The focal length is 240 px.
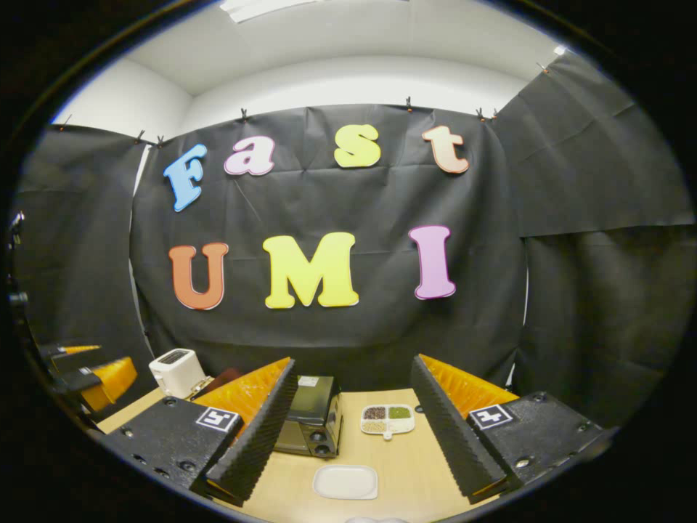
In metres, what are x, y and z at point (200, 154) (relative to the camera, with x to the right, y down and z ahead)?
(-0.695, -0.573, 0.799)

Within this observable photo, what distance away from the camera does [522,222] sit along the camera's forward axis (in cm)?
76.4

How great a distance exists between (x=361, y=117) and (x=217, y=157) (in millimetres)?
698

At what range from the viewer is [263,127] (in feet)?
2.819

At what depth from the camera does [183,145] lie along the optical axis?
798 mm

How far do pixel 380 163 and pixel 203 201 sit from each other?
76.5 centimetres

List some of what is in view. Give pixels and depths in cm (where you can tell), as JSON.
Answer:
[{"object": "wooden table", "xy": [393, 460]}, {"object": "divided tray", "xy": [386, 420], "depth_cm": 52.8}, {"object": "white plate", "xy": [345, 481]}]

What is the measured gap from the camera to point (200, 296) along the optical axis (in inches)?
30.36

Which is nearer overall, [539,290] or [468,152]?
[539,290]

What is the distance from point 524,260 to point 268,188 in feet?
3.671

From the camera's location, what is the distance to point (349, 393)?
2.349 ft

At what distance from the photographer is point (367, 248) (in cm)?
84.2

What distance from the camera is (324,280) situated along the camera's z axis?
832mm

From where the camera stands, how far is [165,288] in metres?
0.755

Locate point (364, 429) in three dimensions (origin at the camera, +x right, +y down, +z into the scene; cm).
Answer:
(4.6, 54.5, 49.1)

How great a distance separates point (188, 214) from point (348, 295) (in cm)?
77.5
